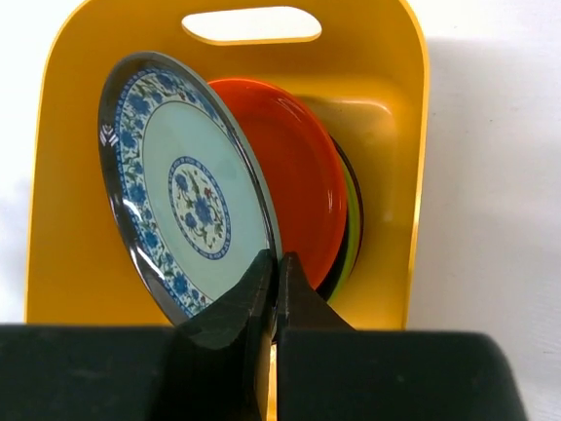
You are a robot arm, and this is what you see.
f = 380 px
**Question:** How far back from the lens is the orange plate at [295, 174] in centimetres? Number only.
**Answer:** 22.0

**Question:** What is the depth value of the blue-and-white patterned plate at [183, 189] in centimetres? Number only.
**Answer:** 19.4

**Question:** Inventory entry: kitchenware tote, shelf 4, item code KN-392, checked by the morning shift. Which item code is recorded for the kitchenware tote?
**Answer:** The recorded item code is KN-392.

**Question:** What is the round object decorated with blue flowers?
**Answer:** A plate

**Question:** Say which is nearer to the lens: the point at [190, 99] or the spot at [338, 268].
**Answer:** point at [190, 99]

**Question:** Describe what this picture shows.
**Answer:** A dark gripper is at the edge of a floral plate that is tilted inside a yellow bin, with red and green round dishes behind it.

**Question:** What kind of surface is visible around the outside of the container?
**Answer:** It is a plain, white surface.

